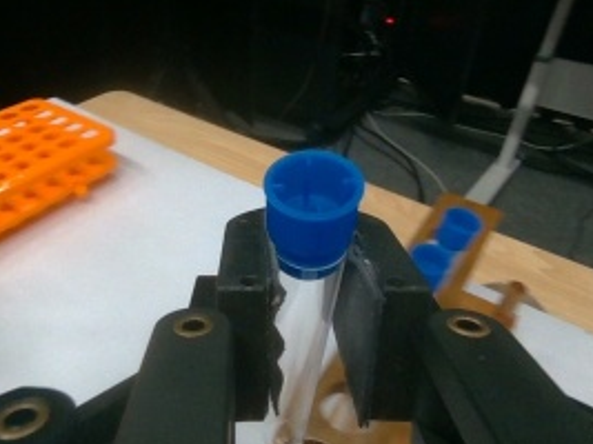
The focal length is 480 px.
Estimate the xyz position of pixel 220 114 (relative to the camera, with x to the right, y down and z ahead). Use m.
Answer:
(-0.259, -0.365, 1.626)

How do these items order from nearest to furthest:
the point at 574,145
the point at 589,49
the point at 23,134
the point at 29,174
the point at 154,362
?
the point at 154,362
the point at 29,174
the point at 23,134
the point at 589,49
the point at 574,145

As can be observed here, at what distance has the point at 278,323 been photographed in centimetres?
8.8

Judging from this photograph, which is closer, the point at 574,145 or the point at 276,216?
the point at 276,216

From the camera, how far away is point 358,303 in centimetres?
8.2

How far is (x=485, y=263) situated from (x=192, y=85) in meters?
1.37

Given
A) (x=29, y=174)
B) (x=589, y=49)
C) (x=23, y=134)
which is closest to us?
(x=29, y=174)

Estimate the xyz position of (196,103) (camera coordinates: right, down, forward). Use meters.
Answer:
(-0.338, -0.399, 1.603)

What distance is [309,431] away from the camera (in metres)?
0.17

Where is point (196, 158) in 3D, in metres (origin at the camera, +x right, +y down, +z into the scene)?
(-0.110, -0.069, 0.520)

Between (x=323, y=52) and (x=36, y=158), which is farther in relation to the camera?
(x=323, y=52)

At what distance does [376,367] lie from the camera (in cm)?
8.0

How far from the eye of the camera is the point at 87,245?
0.37 meters

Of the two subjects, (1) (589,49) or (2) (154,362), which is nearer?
(2) (154,362)

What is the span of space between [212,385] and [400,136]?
190.2 cm

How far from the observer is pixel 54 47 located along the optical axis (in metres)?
1.30

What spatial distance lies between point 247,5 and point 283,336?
1.52 metres

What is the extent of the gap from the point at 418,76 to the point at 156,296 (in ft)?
5.87

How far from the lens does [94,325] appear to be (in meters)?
0.31

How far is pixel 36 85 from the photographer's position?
1282 millimetres

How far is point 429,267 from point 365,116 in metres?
1.86

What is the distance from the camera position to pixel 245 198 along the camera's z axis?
432 millimetres

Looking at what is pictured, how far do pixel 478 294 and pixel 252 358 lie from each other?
0.32 metres
